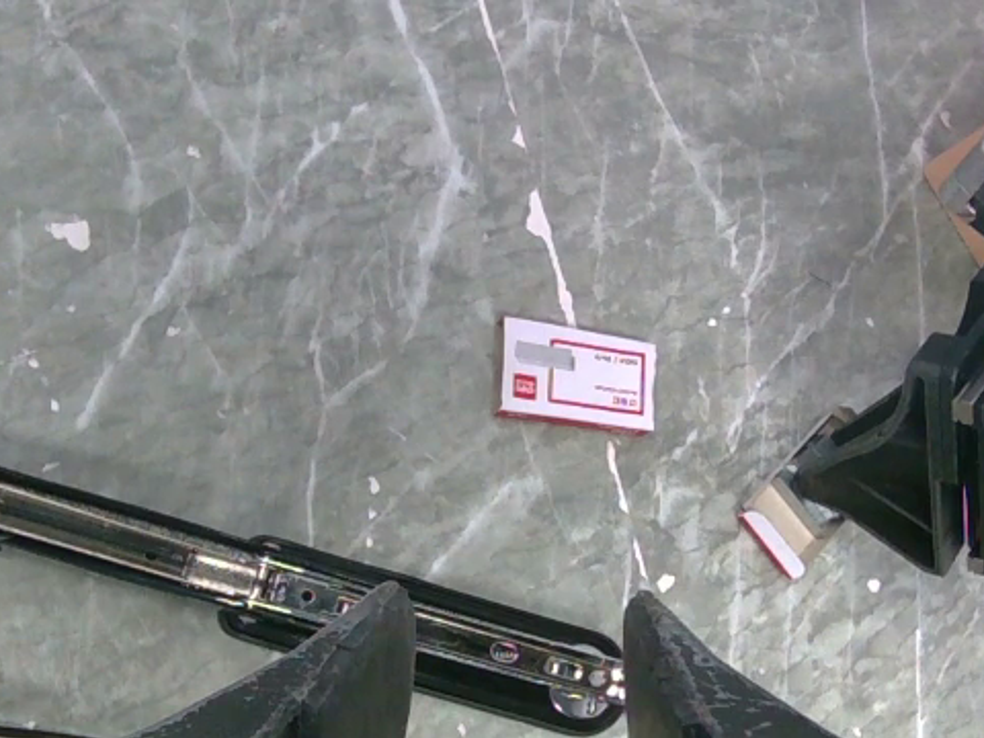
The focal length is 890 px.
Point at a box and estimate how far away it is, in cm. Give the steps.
Pixel: (577, 374)
Endpoints: (571, 422), (583, 331)
Apparent size = sqrt((583 - 571)**2 + (422 - 331)**2) = 92 px
Physical size ~ 3.9 cm
Distance = focal length * physical size / apparent size = 890 * 3.9 / 92 = 37.7 cm
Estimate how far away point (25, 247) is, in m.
0.300
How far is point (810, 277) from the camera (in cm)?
43.1
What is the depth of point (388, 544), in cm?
33.3
